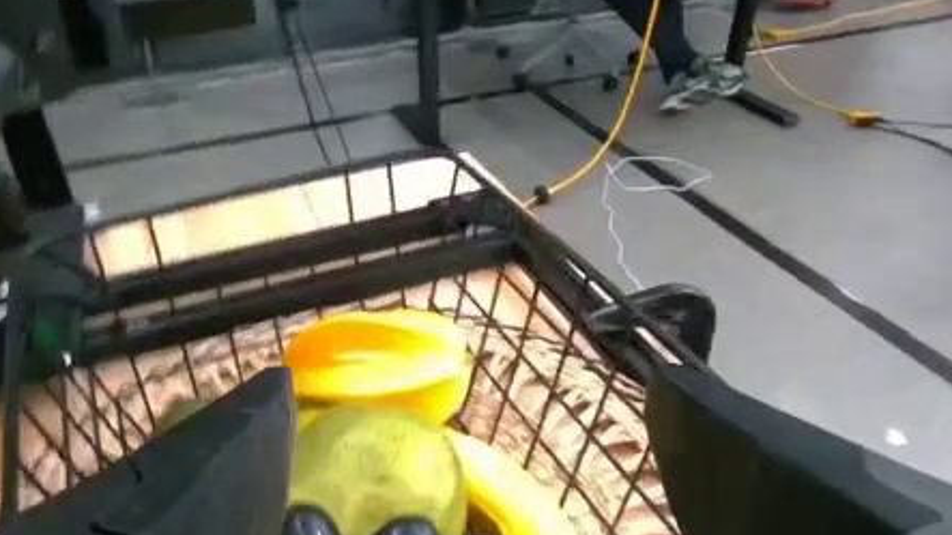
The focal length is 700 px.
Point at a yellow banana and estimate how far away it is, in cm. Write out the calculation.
Location: (368, 359)
Edge pixels: (287, 347), (472, 372)
Size in the image = √((472 − 287)² + (372 − 347)²) = 187 px
Actual size ≈ 9.5 cm
Depth = focal length × actual size ÷ size in the image = 700 × 9.5 ÷ 187 = 35.6 cm
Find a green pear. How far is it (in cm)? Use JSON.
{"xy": [368, 471], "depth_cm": 26.0}
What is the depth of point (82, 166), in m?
2.561
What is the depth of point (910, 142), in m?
2.587
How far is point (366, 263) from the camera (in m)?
0.502
